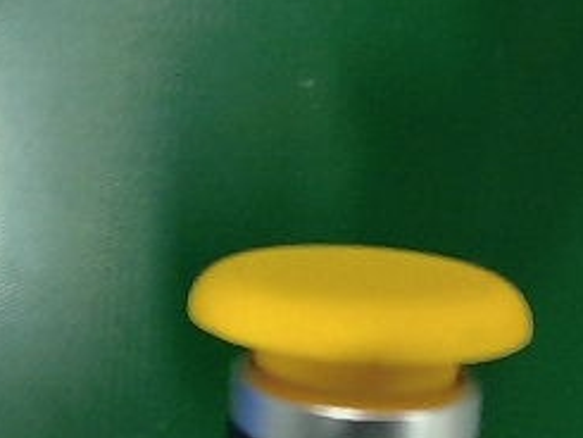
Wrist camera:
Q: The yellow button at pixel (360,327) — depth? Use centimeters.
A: Depth: 13 centimetres.
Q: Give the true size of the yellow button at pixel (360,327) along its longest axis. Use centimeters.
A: I'd put the yellow button at pixel (360,327) at 4 centimetres.
